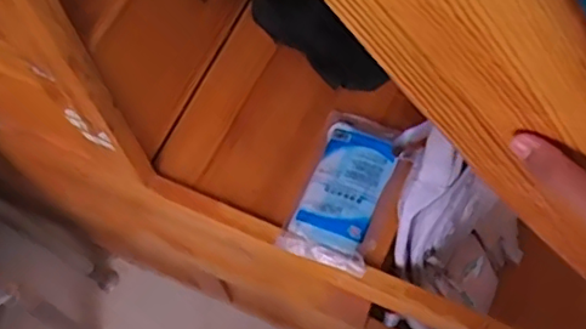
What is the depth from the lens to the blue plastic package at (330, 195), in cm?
94.6
